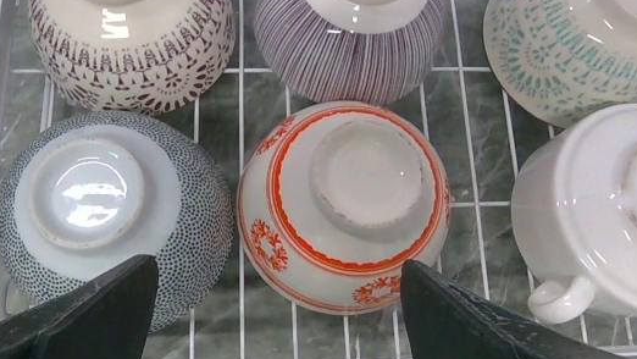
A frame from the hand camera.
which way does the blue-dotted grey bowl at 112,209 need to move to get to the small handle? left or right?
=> Right
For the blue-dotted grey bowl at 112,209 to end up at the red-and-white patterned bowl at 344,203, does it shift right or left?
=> Right
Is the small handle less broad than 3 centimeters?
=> Yes
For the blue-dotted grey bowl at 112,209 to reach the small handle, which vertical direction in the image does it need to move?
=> Down
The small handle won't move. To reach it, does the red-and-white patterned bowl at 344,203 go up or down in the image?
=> Down
